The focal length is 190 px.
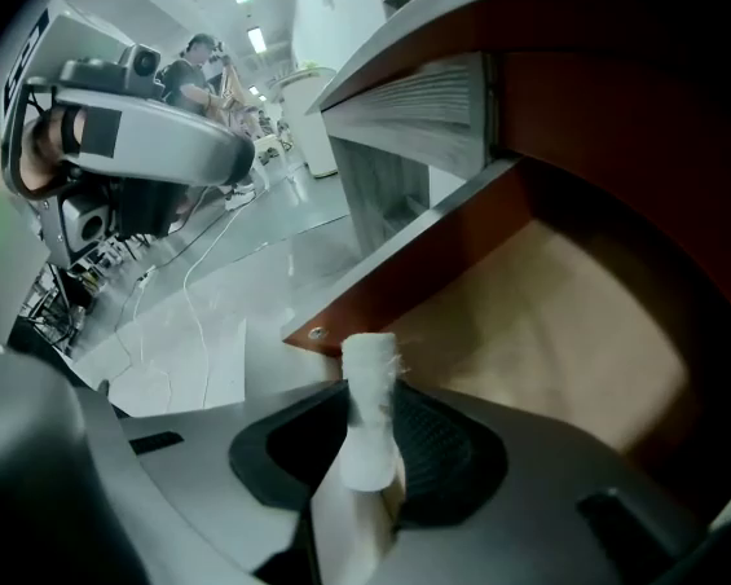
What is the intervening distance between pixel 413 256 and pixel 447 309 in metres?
0.044

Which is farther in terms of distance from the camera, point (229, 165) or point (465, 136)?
point (465, 136)

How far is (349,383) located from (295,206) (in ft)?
3.796

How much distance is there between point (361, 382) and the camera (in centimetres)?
10.2

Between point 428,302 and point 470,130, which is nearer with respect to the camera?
point 470,130

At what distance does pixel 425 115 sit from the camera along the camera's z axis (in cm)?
10.9

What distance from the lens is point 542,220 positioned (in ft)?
0.340

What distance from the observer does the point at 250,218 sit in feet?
3.721

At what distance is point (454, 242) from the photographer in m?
0.104

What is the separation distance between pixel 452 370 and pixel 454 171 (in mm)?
130

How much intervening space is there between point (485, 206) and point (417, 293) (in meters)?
0.067

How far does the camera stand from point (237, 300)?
94.1 centimetres

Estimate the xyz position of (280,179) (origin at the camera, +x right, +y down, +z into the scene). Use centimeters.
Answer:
(-79.8, -105.1, 158.7)

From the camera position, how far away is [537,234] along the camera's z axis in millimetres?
103

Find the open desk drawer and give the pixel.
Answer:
(562, 325)

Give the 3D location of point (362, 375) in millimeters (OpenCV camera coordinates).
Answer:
(-2, 46, 103)

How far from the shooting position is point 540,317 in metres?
0.086

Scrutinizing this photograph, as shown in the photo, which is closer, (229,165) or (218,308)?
(229,165)
